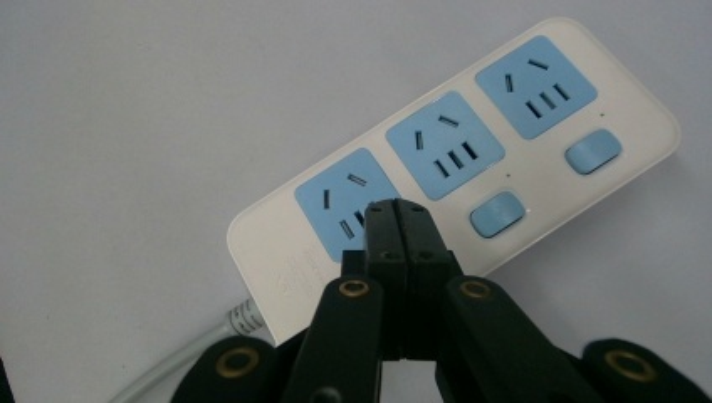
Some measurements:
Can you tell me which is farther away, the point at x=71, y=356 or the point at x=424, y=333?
point at x=71, y=356
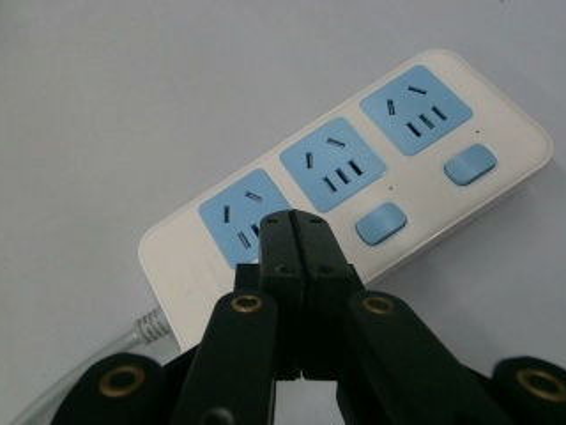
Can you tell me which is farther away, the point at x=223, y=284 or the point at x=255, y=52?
point at x=255, y=52
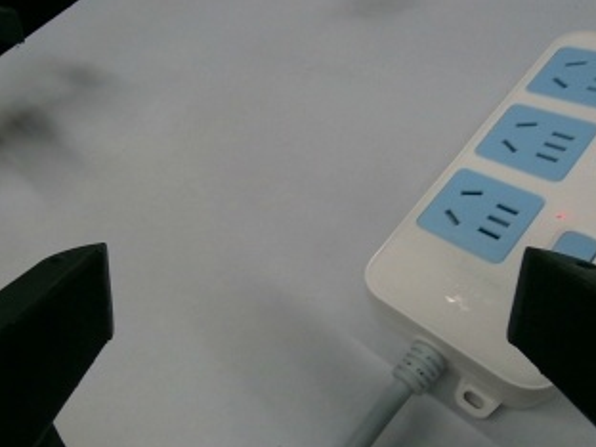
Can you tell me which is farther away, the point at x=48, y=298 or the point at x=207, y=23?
point at x=207, y=23
